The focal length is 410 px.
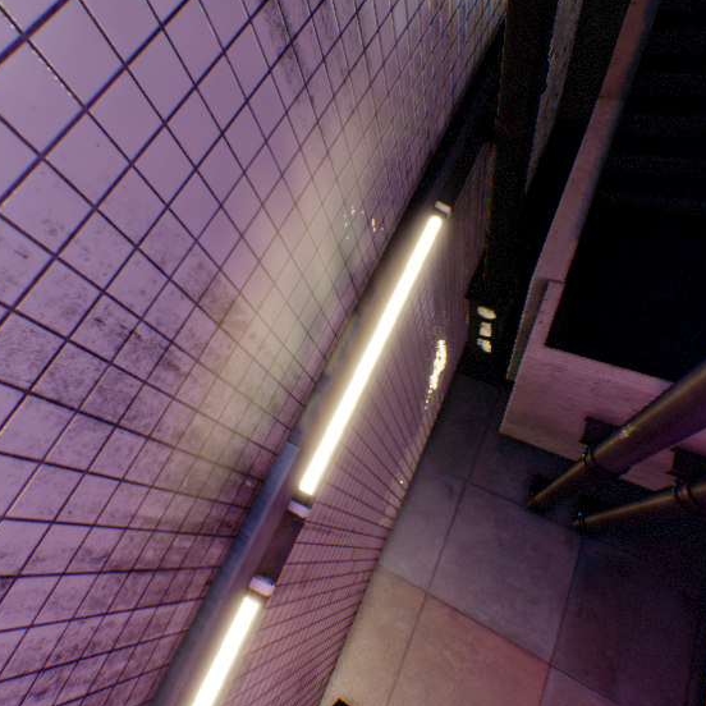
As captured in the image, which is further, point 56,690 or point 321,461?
point 321,461

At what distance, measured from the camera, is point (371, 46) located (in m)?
1.66

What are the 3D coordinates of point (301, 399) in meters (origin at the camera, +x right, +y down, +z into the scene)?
(-0.27, 0.24, 2.10)

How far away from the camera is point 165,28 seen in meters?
0.89

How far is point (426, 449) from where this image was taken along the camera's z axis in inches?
245

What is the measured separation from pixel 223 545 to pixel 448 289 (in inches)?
132

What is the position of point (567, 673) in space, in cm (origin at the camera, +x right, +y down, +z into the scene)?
(241, 362, 487)

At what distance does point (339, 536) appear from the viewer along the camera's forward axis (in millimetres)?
3597

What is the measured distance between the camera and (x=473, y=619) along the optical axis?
5.26 meters

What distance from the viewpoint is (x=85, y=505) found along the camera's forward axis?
111cm

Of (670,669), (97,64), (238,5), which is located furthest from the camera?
(670,669)

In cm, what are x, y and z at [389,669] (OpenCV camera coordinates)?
(44, 392, 522)

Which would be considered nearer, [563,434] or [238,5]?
[238,5]

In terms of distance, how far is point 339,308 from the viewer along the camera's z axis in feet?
7.11

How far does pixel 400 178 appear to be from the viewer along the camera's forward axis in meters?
2.35

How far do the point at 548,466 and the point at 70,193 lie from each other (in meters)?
6.23

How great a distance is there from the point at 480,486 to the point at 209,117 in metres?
5.82

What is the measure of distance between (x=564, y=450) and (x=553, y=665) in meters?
2.71

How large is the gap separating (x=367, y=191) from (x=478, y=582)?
526 centimetres

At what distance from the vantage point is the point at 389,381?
3.47 meters

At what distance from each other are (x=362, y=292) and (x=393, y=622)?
491 cm

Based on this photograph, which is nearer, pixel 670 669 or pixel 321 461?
pixel 321 461

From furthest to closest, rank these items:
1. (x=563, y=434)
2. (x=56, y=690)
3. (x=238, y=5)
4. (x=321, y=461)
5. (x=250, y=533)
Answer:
(x=563, y=434)
(x=321, y=461)
(x=250, y=533)
(x=56, y=690)
(x=238, y=5)
